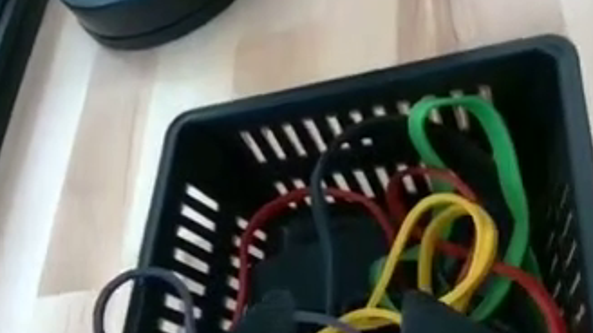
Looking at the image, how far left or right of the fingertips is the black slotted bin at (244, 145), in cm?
left: 2.6
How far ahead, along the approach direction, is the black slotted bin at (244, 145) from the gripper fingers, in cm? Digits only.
7.7
